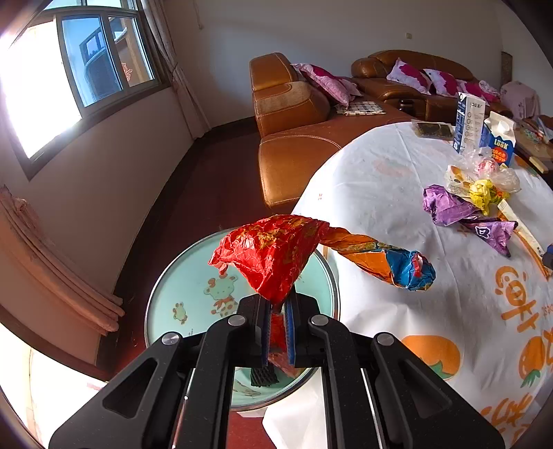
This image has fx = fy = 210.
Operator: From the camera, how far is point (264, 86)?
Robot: Approximately 44.0 inches.
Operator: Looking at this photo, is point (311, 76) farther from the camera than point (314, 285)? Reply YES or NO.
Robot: YES
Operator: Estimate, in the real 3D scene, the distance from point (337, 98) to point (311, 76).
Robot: Just about 9.2 inches.
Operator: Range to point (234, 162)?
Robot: Estimated at 73.0 inches.
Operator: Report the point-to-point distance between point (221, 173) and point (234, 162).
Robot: ~7.0 inches
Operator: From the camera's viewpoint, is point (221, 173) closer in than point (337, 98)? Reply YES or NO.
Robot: NO
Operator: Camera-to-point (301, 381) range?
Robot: That's 5.4 inches.
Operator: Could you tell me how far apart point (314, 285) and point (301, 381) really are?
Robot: roughly 3.9 inches
